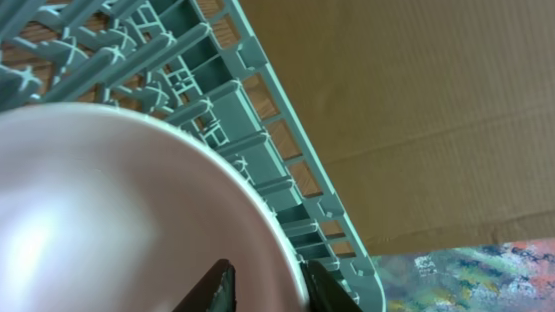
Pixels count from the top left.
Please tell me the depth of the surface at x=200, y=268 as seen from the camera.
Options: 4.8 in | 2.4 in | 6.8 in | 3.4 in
4.8 in

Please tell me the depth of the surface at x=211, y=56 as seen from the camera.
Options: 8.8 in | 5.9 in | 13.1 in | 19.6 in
13.1 in

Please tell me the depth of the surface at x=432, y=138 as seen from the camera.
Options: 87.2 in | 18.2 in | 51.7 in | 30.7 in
18.2 in

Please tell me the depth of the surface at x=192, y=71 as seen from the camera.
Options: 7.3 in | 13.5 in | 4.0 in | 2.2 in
13.5 in

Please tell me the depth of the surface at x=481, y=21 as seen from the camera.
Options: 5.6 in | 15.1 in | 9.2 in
15.1 in

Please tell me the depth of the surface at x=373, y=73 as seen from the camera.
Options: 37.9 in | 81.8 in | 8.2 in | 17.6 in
17.6 in

